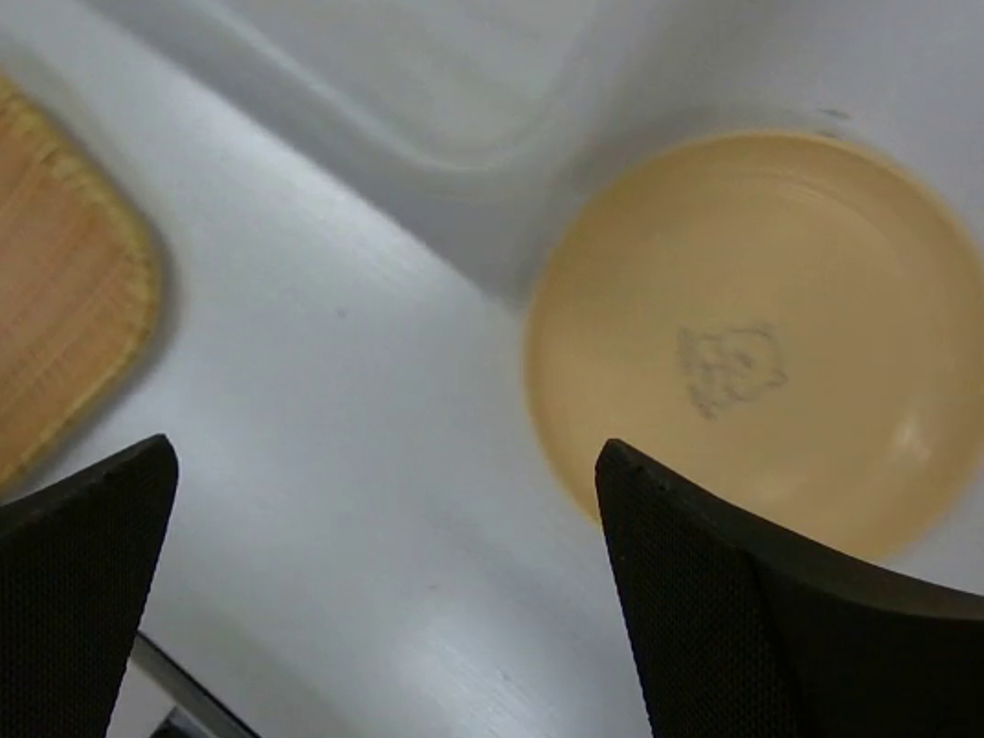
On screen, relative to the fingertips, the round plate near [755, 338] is higher.
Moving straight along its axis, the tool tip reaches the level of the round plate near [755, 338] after 14 cm.
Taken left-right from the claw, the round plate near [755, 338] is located 16 cm to the right.
